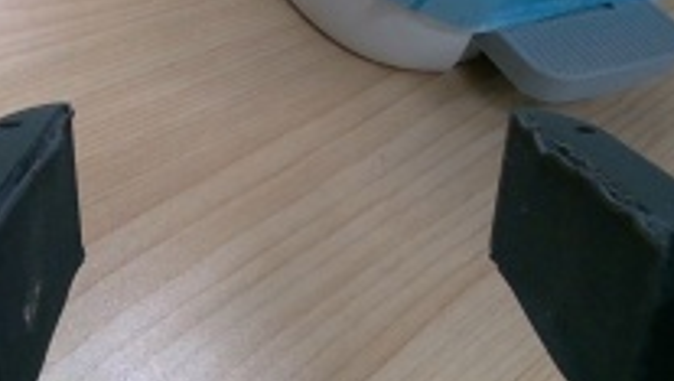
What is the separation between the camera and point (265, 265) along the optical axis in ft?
0.66

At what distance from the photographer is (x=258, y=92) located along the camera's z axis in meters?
0.24

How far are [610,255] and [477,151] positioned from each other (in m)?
0.16

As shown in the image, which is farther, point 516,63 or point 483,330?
point 516,63

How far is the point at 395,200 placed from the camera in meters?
0.23

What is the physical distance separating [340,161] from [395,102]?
0.116 feet

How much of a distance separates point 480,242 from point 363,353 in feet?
0.18

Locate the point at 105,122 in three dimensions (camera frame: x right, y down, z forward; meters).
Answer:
(-0.074, -0.022, 0.218)

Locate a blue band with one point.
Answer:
(496, 1)

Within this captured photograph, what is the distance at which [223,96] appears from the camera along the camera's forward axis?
236 millimetres

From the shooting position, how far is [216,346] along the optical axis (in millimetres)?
184

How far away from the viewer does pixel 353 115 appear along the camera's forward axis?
0.798 feet

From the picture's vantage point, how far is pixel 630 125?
27.1 centimetres

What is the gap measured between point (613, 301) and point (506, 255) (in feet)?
0.10

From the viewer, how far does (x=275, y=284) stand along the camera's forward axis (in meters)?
0.20

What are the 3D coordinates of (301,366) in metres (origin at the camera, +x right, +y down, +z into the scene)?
(-0.010, 0.046, 0.187)

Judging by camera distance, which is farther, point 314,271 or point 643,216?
point 314,271

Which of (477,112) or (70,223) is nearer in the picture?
(70,223)
